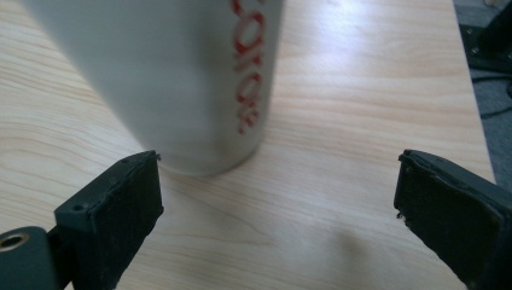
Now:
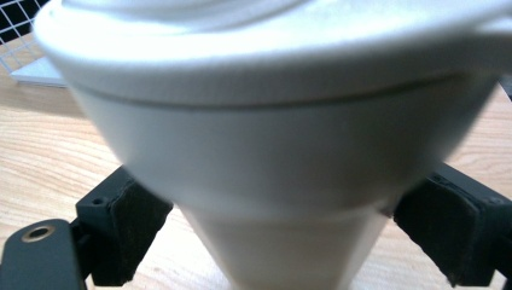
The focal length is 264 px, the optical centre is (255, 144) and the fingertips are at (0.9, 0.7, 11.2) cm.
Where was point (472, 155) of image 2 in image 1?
[399, 40]
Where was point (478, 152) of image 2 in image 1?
[405, 38]
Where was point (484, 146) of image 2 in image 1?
[411, 33]
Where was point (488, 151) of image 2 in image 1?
[413, 37]
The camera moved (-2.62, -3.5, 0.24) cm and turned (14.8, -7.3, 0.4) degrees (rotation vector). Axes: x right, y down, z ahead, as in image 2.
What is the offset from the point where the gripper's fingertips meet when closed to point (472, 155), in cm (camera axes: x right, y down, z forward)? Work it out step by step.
Same point in image 1: (399, 40)
Lens distortion: small
Without the rotation = (399, 40) rotated by (-14.8, 7.3, -0.4) degrees = (434, 107)
Disparity in y = 107 - 155 = -48 px
Pixels from centre = 107 - 144 = -37 px
Depth = (focal length * move down - pixels from centre * move ahead) / disparity = (264 * (-3.5) - (-37) * 0.24) / (-48) = (-924 - (-8.88)) / (-48) = -915.12 / (-48) = 19.1 cm
Right of the camera ≈ 15.9 cm
Down from the camera ≈ 0.8 cm
From the fingertips = (right, down, depth) - fingertips = (15.9, 0.8, 19.1) - (0.9, 0.7, 11.2) = (15.0, 0.1, 7.9) cm
Between the fingers? no
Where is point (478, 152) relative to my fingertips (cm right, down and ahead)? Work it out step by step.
Same point in image 1: (405, 38)
Lens distortion: small
Without the rotation = (405, 38) rotated by (-14.8, 7.3, -0.4) degrees = (440, 105)
Disparity in y = 105 - 152 = -47 px
Pixels from centre = 105 - 144 = -39 px
Depth = (focal length * move down - pixels from centre * move ahead) / disparity = (264 * (-3.5) - (-39) * 0.24) / (-47) = (-924 - (-9.36)) / (-47) = -914.64 / (-47) = 19.5 cm
Right of the camera ≈ 16.7 cm
Down from the camera ≈ 0.6 cm
From the fingertips = (right, down, depth) - fingertips = (16.7, 0.6, 19.5) - (0.9, 0.7, 11.2) = (15.8, -0.1, 8.3) cm
Between the fingers? no
